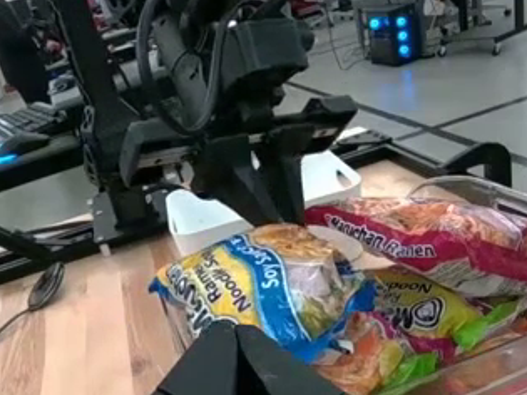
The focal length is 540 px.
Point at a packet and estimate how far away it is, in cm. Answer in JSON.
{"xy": [491, 251], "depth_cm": 28.1}
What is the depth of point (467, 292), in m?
0.300
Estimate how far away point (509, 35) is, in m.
4.287
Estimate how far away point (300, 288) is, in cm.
26.7
